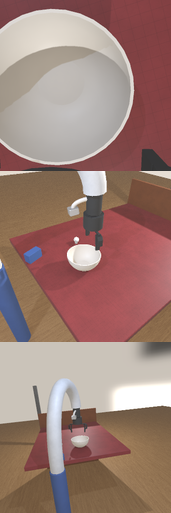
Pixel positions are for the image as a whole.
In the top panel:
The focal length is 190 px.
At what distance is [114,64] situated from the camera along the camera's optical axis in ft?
0.66

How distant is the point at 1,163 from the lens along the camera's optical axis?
0.26 m

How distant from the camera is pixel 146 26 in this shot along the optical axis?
231mm

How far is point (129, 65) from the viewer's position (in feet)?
0.57

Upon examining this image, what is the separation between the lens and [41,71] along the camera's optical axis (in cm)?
23.2

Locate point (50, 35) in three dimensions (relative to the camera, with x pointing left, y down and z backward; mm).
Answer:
(38, -54, -208)

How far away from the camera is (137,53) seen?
0.773ft

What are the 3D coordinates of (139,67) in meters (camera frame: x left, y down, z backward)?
(-0.066, -0.022, -0.238)

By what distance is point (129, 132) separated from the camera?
0.25 meters

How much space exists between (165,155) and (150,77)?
0.349 feet

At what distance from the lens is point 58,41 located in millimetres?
216

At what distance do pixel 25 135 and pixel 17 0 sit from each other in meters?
0.15

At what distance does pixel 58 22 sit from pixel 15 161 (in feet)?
0.62
